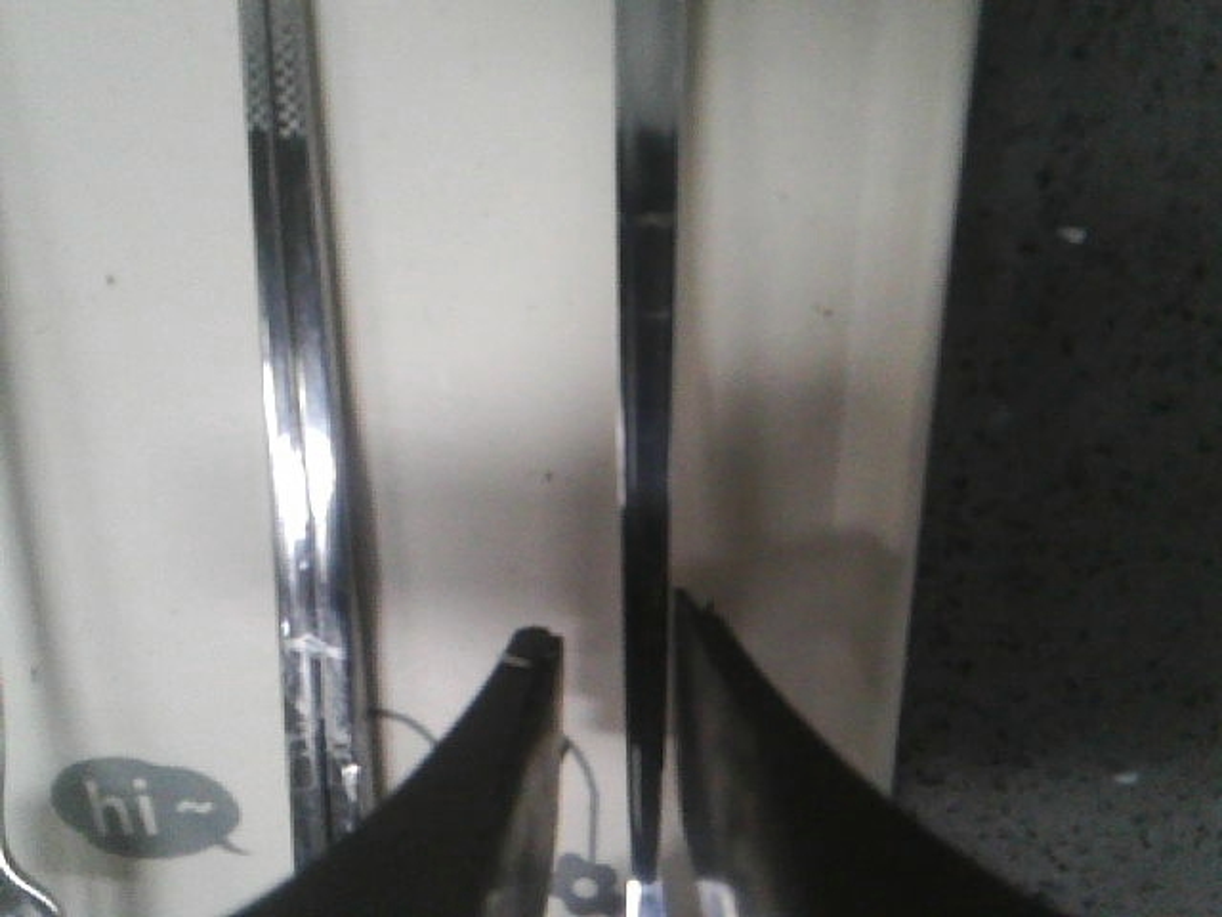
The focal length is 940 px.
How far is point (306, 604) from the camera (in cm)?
14.0
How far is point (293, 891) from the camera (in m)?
0.07
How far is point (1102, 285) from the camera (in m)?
0.12
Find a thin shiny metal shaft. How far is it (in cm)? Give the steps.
Position in the image: (325, 682)
Opposite edges: (268, 433), (343, 428)
Span in pixels = √((343 - 268)² + (433 - 428)²) = 75 px
Physical span ≈ 1.1 cm
Depth = focal length · physical span / span in pixels = 940 · 1.1 / 75 = 13.8 cm
